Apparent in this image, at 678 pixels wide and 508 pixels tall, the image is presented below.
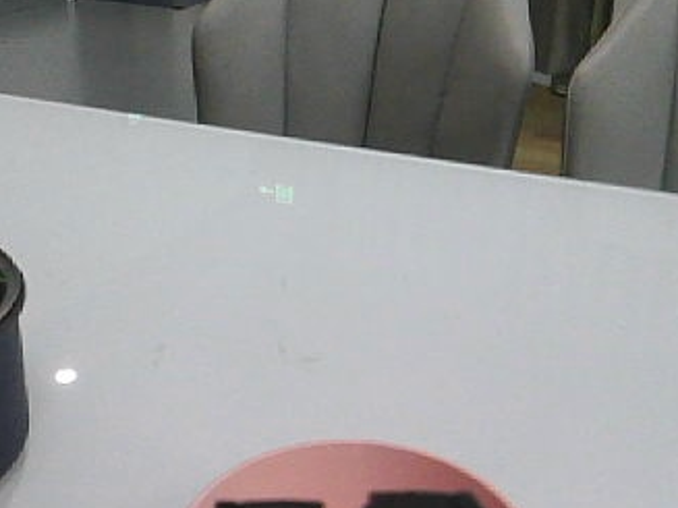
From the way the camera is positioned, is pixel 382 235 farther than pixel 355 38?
No

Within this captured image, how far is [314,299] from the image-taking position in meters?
0.683

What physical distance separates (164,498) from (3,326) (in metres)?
0.112

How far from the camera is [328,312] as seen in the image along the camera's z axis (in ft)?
2.191

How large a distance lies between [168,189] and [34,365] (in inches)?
11.56

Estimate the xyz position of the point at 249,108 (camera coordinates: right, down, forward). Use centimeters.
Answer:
(-12.0, -19.5, 137.7)

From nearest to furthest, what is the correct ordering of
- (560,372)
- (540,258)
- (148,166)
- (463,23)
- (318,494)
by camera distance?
(318,494)
(560,372)
(540,258)
(148,166)
(463,23)

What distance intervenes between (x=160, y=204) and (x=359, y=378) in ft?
1.012

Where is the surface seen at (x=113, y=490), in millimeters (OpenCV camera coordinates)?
(-110, 115, 491)

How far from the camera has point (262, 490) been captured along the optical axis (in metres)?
0.418

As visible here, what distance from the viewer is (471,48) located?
1274 mm

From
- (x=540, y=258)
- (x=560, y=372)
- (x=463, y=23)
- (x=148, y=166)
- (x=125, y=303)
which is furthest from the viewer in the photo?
(x=463, y=23)

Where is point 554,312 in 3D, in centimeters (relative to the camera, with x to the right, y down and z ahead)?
(14.3, 3.9, 67.4)

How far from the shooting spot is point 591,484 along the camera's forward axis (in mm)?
504

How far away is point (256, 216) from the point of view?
2.666 ft

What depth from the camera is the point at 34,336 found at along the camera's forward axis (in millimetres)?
626

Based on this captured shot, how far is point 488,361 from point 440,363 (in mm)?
29

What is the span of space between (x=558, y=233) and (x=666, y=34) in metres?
0.511

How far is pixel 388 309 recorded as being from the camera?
0.672 m

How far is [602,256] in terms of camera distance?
2.473ft

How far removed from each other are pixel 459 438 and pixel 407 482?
0.109 m

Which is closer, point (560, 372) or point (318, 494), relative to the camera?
point (318, 494)
